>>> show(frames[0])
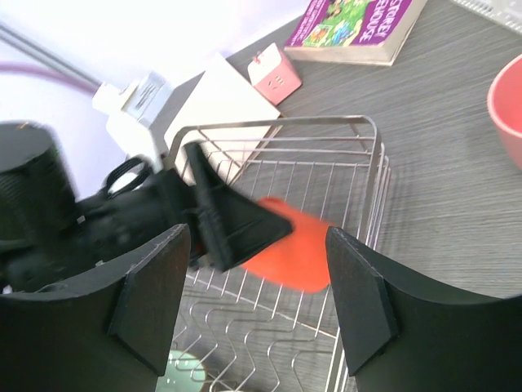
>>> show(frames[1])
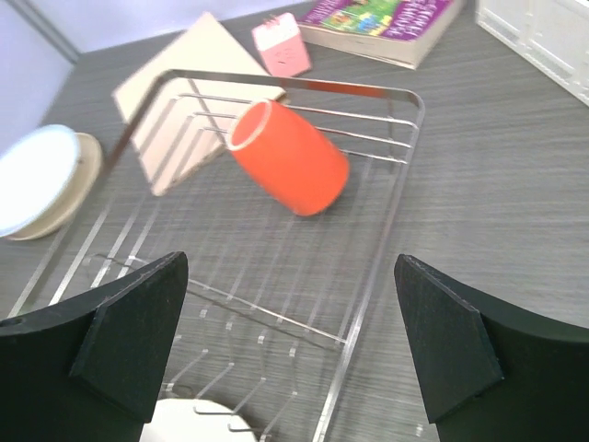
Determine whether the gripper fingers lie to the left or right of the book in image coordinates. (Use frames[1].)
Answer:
Left
